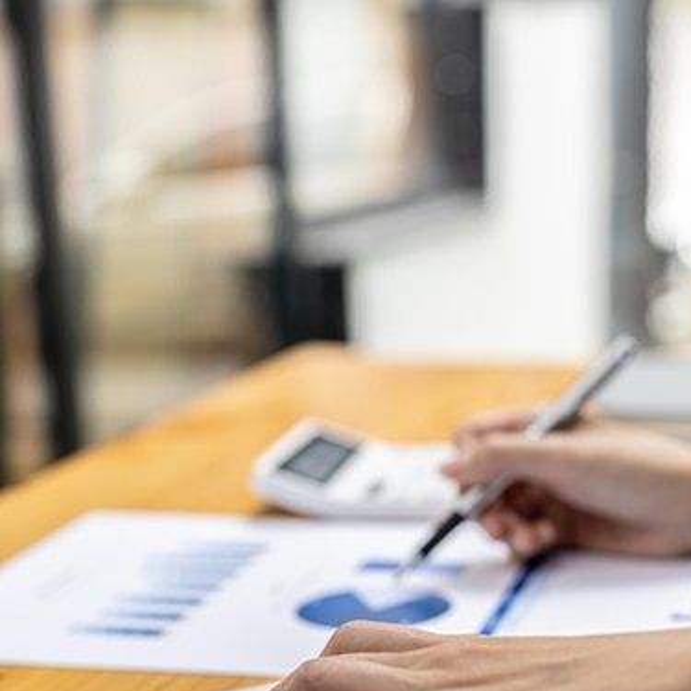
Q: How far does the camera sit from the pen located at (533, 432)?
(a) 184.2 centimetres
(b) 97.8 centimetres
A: (b)
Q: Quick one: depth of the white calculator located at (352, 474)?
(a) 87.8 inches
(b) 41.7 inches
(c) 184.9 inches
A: (b)
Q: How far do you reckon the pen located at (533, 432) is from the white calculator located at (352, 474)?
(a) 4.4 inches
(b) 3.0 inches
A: (a)
